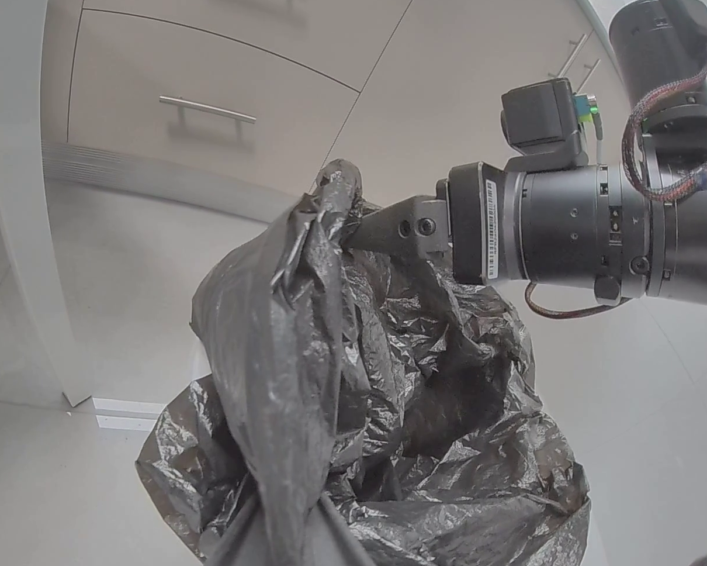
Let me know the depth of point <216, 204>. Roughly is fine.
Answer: 0.61 metres
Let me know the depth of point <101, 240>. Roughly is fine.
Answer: 0.39 metres
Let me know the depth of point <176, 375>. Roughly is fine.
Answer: 0.32 metres
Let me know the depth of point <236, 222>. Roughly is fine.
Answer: 0.62 metres
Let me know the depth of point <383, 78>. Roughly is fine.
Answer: 0.48 metres
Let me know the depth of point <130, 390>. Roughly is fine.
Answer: 0.27 metres
